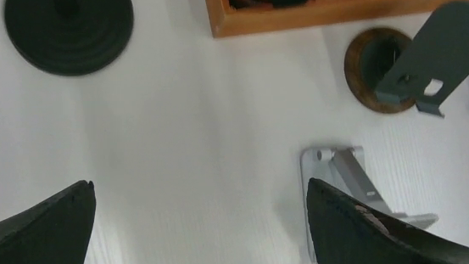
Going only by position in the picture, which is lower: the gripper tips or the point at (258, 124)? the gripper tips
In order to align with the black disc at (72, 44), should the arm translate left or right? left
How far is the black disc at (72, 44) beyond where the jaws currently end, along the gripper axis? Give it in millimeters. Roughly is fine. 187
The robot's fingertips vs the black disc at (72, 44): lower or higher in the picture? lower
